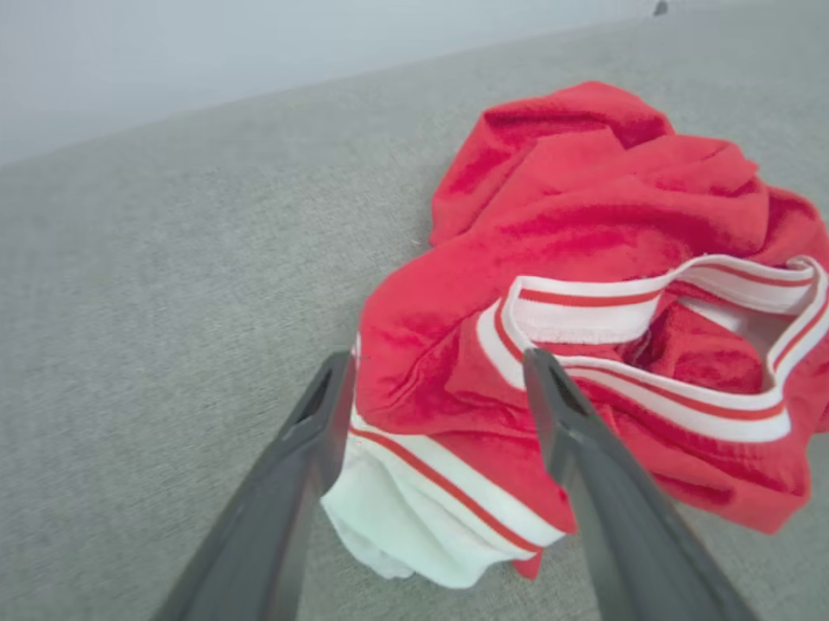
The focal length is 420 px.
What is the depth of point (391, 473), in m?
0.148
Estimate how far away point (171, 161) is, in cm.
26.8
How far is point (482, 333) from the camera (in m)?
0.138
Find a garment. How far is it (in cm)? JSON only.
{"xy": [625, 216], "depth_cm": 16.3}
